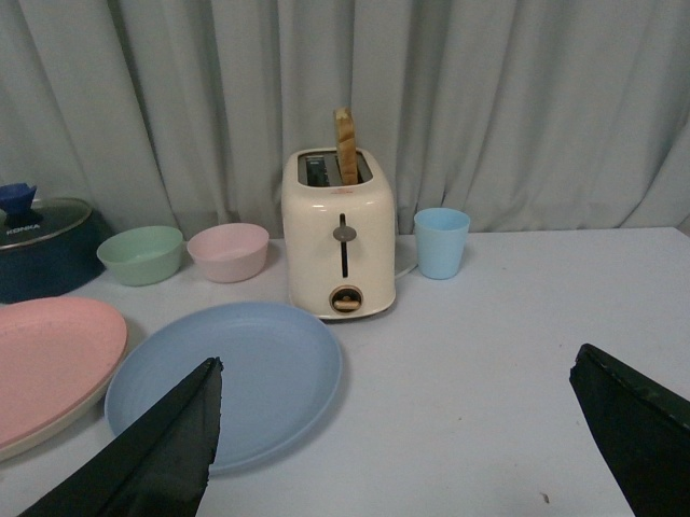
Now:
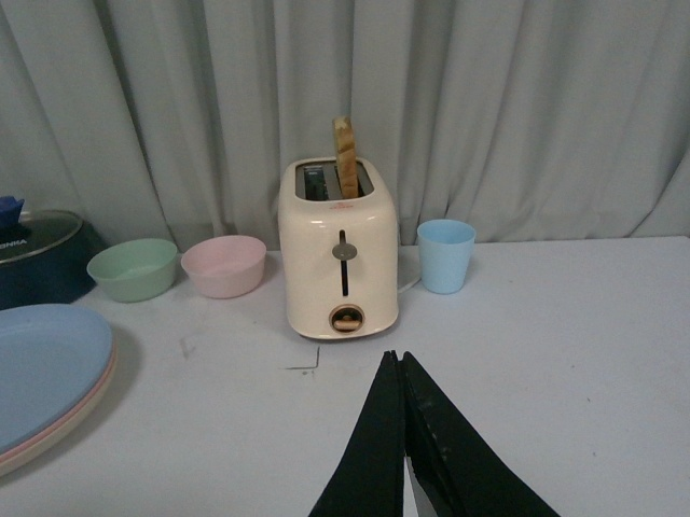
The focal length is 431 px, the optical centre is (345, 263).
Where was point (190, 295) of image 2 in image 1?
[196, 279]
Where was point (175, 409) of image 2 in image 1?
hidden
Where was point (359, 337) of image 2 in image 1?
[358, 318]
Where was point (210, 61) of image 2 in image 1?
[217, 55]
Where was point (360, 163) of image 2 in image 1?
[360, 153]
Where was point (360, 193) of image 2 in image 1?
[360, 180]
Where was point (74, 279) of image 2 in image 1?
[85, 263]
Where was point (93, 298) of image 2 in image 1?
[102, 282]
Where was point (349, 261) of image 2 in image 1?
[349, 242]
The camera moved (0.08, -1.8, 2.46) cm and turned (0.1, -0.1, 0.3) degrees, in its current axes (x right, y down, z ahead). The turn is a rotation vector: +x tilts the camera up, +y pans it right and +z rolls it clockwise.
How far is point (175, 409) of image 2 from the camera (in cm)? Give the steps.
In image 1: hidden, so can't triangulate
Depth ≈ 42.5 cm
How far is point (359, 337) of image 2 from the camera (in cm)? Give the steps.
In image 1: (358, 318)
Lens distortion: small
Corrected for the turn = (358, 318) rotated by (-0.1, 0.1, -0.3) degrees = (359, 319)
Parallax in y = 319 - 337 = -18 px
Pixels from centre = 319 - 263 = 56 px
Depth = (focal length · move down - pixels from centre · move ahead) / parallax = (431 · (-1.8) - 56 · 2.46) / (-18) = (-775.8 - 137.76) / (-18) = -913.56 / (-18) = 50.8 cm
